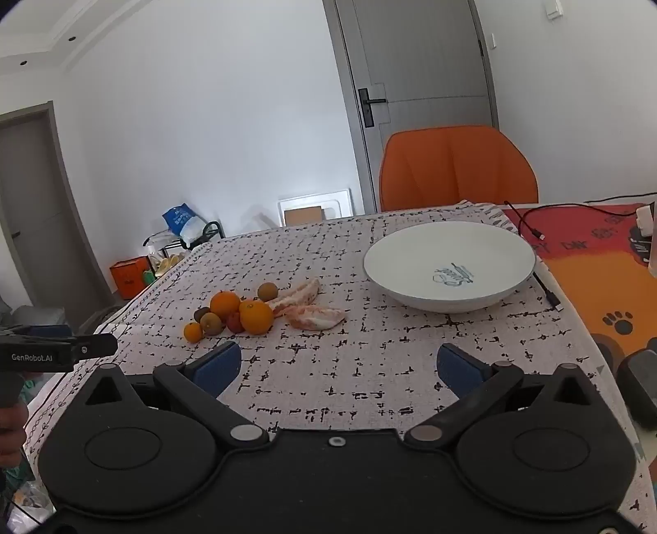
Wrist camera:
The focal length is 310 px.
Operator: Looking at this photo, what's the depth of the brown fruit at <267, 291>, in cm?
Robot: 39.4 cm.
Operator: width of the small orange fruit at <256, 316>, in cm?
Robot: 3.8 cm.
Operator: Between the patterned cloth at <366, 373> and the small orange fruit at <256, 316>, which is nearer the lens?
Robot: The patterned cloth.
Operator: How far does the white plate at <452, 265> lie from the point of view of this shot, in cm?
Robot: 37.7 cm.
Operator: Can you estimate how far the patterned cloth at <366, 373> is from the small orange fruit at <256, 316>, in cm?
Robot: 14.0 cm.
